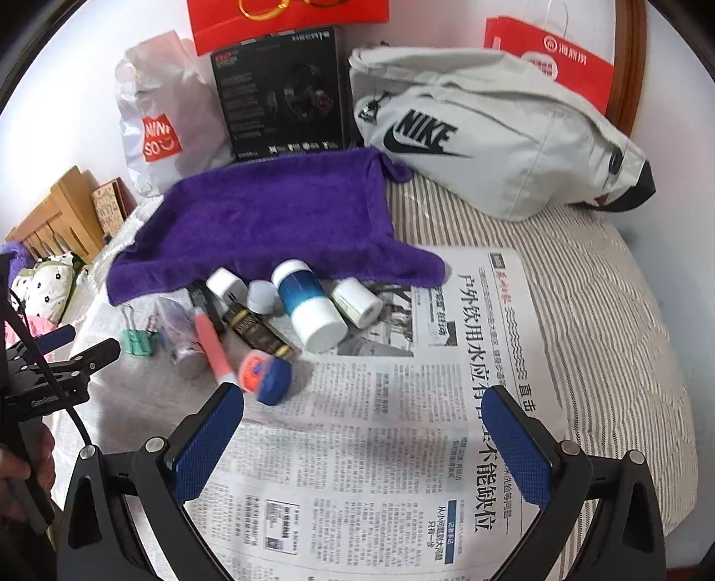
- the depth at the surface at x=251, y=476? Tell me briefly.
- The depth is 149 mm.
- Is the surface at x=421, y=240 farther from the camera than the surface at x=369, y=460? Yes or no?
- Yes
- What depth does the camera see the surface at x=559, y=409 at? Tell me briefly.
- It's about 164 mm away.
- How far would I have to move to get from the surface at x=421, y=240 to the surface at x=559, y=409 in a straight line? Tell me briefly.
- ~214 mm
- What depth would a depth sensor at the camera report for the surface at x=233, y=276? Tell me briefly.
- Roughly 240 mm.
- Can you tell if the surface at x=522, y=205 is more than 550 mm away from the camera? Yes or no?
- No
- Please determine how far apart the surface at x=251, y=476 and the surface at x=325, y=173 are. Tell me briefly.
- That's roughly 368 mm.
- Can you measure the surface at x=369, y=460 to the surface at x=233, y=276? Tell me briefly.
- Just about 192 mm.
